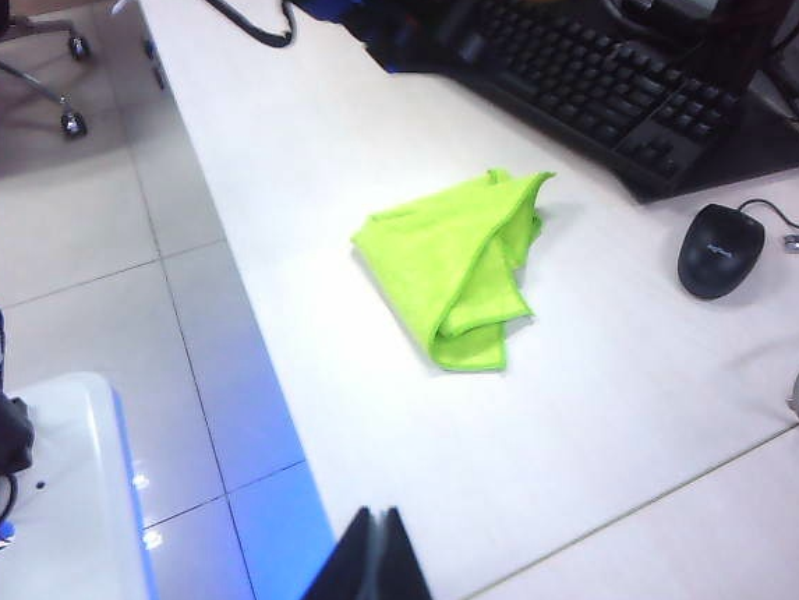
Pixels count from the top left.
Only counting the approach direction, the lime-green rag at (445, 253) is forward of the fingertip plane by 15.8 inches.
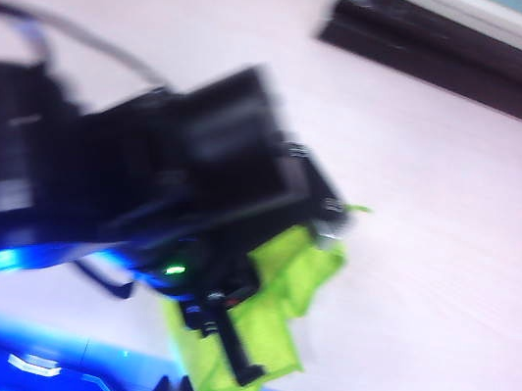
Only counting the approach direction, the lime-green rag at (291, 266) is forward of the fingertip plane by 8.8 inches.
